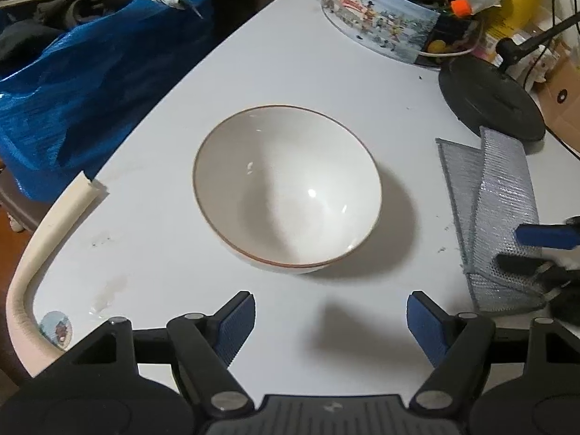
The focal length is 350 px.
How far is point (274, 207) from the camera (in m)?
0.246
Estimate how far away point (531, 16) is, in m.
0.403
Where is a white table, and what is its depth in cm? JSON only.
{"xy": [157, 164], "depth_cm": 24.9}
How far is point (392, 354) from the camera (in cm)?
22.4
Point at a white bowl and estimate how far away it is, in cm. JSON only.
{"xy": [288, 192], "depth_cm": 25.0}
